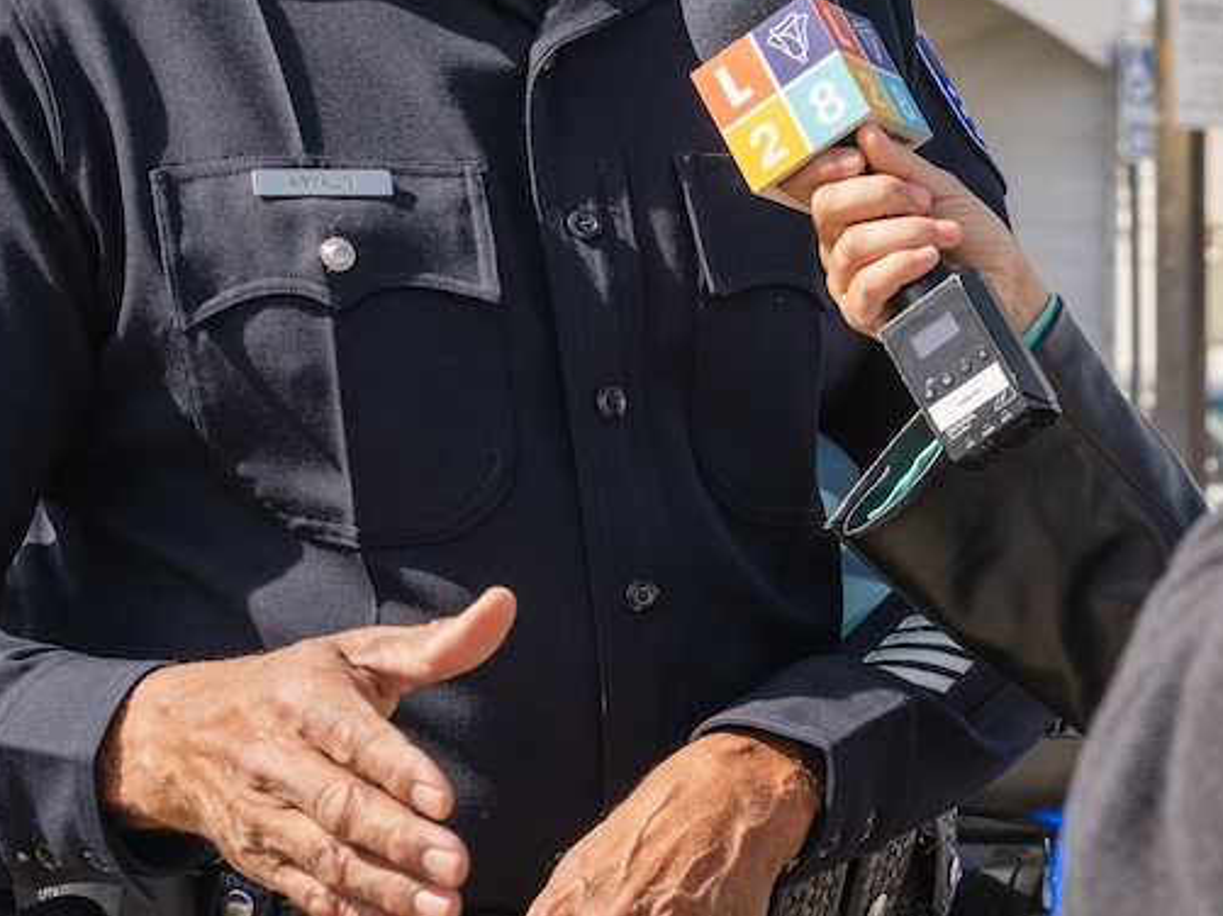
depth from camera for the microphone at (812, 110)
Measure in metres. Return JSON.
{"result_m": 1.80}
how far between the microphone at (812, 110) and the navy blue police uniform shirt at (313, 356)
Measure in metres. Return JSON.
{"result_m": 0.27}
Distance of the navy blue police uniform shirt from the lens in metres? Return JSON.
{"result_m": 1.92}
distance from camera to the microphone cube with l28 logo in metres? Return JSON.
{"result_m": 1.81}
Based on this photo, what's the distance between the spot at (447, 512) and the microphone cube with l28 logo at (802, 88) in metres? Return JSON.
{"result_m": 0.27}
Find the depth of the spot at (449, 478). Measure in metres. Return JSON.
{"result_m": 1.93}
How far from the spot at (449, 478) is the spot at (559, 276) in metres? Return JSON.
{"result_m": 0.11}
